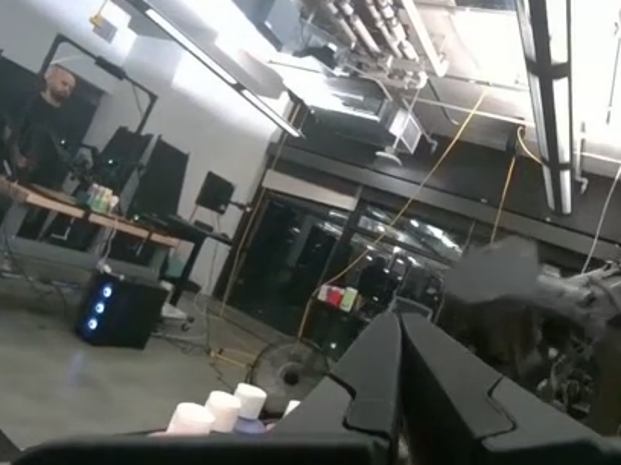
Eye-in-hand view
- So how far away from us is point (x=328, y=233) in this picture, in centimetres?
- Around 520.8 centimetres.
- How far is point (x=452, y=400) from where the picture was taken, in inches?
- Depth: 2.6 inches.
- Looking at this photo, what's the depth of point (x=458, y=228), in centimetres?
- Estimated at 475.9 centimetres.
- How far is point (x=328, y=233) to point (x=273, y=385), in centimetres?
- About 216.5 centimetres, straight-line.
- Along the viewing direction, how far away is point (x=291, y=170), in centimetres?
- Depth: 557.3 centimetres.
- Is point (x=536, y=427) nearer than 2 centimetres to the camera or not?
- no
